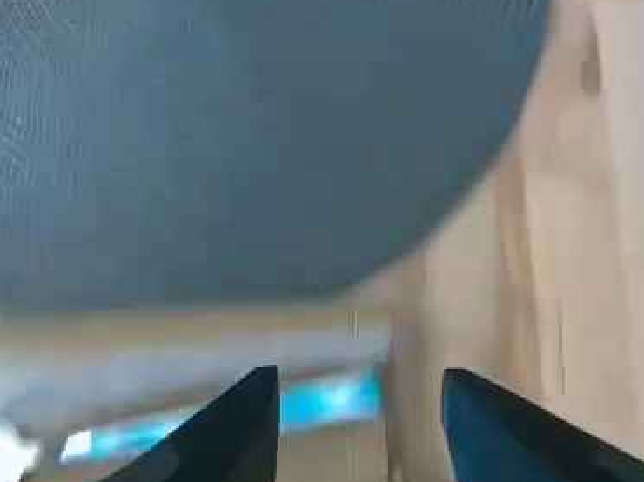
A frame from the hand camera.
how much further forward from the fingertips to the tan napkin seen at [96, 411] ~0.108 m
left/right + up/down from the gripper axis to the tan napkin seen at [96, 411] 0.100 m left / 0.070 m down
